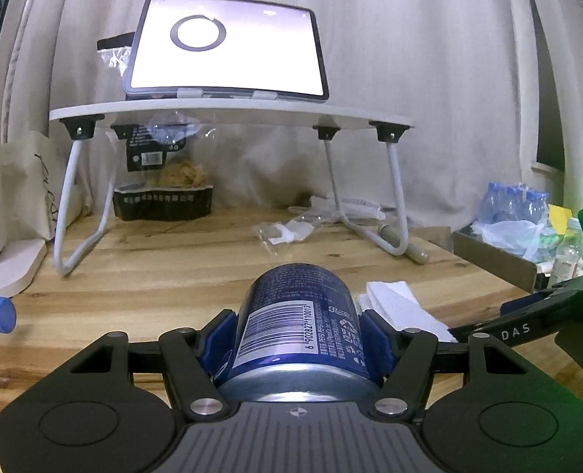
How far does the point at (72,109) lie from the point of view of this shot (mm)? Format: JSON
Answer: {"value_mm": 251}
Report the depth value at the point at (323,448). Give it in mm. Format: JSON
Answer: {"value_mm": 48}
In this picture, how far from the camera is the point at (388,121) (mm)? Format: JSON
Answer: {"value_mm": 363}
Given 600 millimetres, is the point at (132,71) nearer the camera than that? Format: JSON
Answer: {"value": true}
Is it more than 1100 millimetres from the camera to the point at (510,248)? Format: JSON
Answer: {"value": false}
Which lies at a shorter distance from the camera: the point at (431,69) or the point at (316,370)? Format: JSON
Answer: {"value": "point at (316,370)"}
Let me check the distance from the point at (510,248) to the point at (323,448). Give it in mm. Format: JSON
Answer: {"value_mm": 823}
